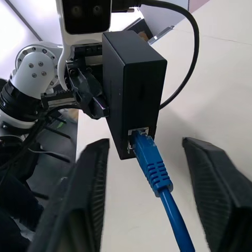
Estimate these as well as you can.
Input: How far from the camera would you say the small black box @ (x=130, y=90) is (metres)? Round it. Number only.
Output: 0.11
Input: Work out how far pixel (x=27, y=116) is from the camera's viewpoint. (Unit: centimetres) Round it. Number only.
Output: 28
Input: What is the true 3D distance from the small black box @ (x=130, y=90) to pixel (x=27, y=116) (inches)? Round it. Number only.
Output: 8
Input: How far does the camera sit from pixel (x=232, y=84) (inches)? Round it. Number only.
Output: 12
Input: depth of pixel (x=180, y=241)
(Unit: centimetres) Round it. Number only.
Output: 8
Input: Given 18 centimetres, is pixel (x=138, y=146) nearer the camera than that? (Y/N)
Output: Y
